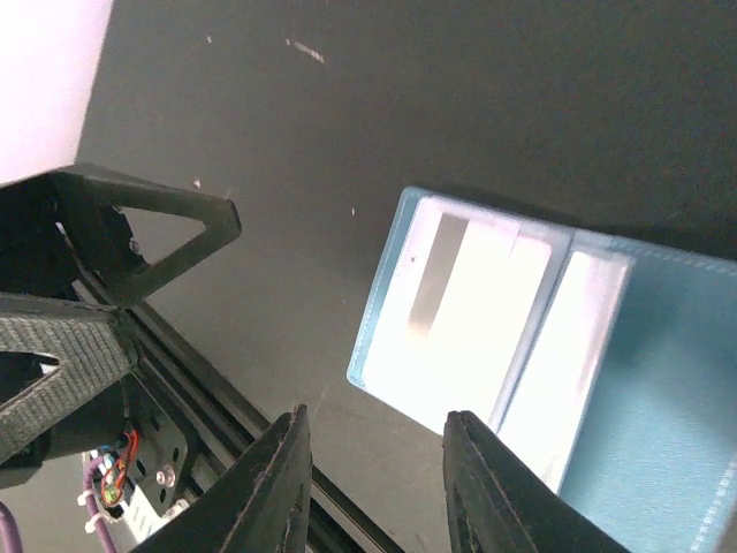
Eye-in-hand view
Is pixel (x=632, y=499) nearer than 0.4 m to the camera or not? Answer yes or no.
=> Yes
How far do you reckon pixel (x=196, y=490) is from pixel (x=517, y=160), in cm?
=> About 30.2 cm
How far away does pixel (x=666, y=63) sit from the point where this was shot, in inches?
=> About 6.4 in
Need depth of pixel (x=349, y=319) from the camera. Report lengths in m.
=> About 0.244 m
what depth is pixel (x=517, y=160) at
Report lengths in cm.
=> About 19.5 cm
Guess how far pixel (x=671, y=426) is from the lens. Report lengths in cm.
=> About 15.3 cm
